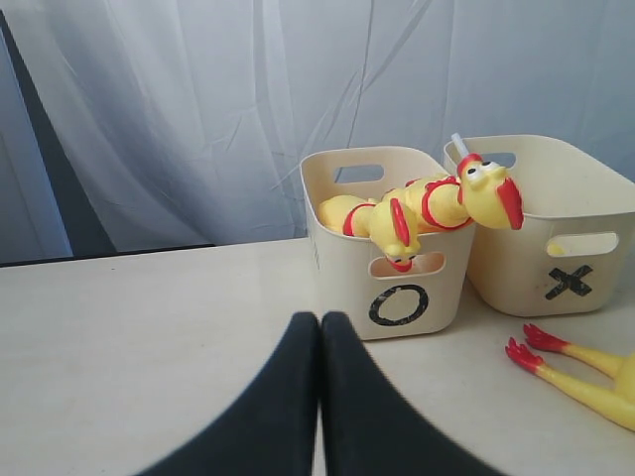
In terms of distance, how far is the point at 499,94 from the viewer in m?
0.831

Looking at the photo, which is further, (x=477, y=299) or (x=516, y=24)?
(x=516, y=24)

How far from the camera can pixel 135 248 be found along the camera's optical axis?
3.428ft

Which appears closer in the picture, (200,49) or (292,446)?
(292,446)

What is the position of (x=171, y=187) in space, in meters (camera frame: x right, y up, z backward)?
(-0.276, 0.053, -0.930)

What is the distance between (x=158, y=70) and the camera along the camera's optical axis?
775 millimetres

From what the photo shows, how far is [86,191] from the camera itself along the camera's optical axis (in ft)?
3.155

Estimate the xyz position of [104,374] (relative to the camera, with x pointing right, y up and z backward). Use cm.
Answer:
(-22.4, -16.8, -52.2)

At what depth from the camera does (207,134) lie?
0.830 m

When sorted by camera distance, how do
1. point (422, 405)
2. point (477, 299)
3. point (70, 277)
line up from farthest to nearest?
1. point (70, 277)
2. point (477, 299)
3. point (422, 405)

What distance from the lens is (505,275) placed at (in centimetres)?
56.2

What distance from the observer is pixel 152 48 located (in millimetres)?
758

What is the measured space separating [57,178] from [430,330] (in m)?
0.776

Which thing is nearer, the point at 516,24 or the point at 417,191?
the point at 417,191

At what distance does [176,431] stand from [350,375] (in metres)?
0.431

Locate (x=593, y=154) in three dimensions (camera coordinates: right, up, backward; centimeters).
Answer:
(51.0, 11.3, -90.6)

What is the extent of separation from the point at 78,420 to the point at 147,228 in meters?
0.598

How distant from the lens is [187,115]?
0.814 m

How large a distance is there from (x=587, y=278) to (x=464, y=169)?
1.055 feet

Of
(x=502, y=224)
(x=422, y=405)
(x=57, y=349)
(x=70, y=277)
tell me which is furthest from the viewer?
(x=70, y=277)

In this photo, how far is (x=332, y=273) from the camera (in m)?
0.520

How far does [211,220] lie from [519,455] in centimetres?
67.4

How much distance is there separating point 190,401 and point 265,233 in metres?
0.478
